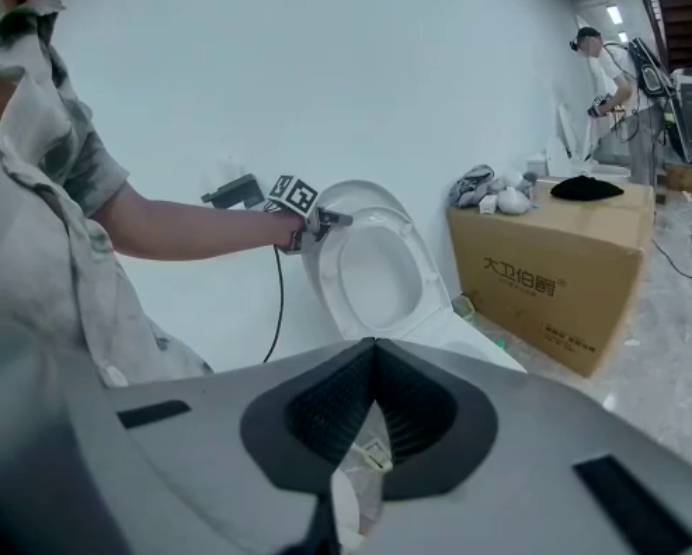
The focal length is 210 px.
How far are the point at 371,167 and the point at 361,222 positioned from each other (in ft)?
1.170

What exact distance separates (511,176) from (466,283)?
0.650 m

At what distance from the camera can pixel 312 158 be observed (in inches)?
27.81

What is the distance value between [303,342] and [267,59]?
3.831 ft

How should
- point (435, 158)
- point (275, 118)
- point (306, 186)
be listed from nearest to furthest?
point (306, 186) → point (275, 118) → point (435, 158)

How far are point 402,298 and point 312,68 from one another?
3.059ft

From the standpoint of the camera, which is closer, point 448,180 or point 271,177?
point 271,177

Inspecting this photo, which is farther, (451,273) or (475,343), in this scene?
(451,273)

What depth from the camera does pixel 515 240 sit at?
662 mm

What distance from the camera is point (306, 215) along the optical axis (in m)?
0.427

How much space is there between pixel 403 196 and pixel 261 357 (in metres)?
0.976

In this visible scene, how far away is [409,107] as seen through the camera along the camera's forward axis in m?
0.712

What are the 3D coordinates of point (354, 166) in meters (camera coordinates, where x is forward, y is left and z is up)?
(0.761, -0.025, 0.437)

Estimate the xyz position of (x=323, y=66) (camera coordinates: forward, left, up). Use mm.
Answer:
(565, 117, 783)

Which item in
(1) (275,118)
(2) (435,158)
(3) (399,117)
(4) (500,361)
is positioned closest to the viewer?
(4) (500,361)

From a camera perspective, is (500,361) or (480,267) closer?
(500,361)

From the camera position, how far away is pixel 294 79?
563 mm

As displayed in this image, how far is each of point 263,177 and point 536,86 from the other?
2148 millimetres

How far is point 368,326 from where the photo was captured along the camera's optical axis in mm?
680

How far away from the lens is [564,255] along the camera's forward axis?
19.07 inches

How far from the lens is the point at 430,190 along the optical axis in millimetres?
900

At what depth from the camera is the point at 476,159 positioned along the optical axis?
0.912m

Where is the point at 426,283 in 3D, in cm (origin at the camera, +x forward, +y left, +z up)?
(71.4, -27.9, -2.6)
